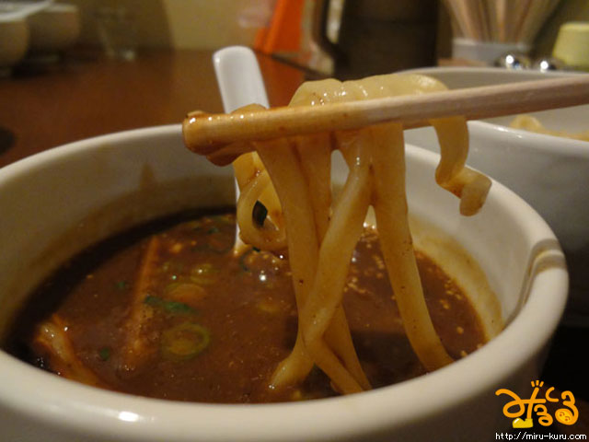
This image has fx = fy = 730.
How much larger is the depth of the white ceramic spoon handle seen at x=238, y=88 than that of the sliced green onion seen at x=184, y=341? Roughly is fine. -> Approximately 2 inches
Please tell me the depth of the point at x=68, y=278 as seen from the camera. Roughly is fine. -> Approximately 8 inches
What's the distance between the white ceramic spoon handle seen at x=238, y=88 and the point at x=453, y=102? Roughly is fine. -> Approximately 4 inches
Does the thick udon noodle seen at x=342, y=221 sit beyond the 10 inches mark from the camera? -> No
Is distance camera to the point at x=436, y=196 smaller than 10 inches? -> Yes
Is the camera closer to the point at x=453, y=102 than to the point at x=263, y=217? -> Yes
